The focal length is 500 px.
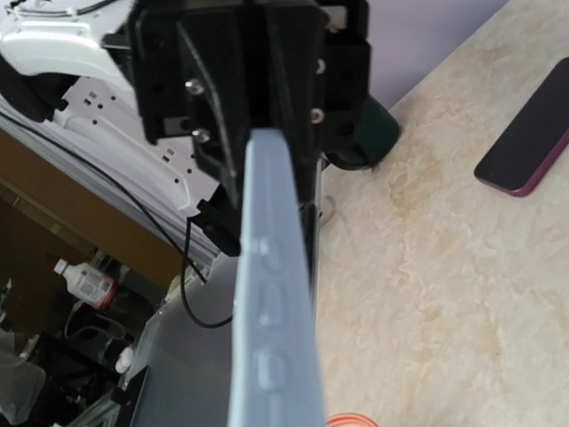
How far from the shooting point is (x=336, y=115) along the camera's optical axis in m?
0.214

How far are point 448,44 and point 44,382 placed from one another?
9.314 ft

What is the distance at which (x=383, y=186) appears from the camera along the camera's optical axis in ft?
1.902

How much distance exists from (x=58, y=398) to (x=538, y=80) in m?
3.061

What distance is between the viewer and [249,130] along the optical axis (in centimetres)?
15.0

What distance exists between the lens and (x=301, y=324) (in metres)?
0.073

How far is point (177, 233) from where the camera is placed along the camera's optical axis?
91.2 cm

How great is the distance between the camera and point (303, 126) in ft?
0.494

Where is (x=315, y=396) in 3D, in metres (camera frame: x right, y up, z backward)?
(0.004, -0.023, -0.061)

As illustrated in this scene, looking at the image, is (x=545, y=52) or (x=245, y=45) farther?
(x=545, y=52)

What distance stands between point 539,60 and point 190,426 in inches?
22.92

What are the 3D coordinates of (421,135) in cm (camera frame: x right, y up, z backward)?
(16.2, 9.3, -58.1)

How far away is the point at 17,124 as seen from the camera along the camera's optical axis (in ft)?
2.540

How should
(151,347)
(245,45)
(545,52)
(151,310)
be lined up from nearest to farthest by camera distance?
(245,45) < (545,52) < (151,347) < (151,310)

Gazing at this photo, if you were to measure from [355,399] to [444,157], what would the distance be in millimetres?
263

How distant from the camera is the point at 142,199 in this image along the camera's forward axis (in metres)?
0.879

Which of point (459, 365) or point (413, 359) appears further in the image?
point (413, 359)

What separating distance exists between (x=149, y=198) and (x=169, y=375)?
1.027ft

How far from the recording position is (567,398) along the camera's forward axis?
252 mm

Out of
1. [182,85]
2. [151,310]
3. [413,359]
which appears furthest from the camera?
[151,310]

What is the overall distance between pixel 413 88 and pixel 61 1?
0.538m

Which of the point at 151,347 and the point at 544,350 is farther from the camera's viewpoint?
the point at 151,347

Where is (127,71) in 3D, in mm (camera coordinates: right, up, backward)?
(-110, 100, -335)
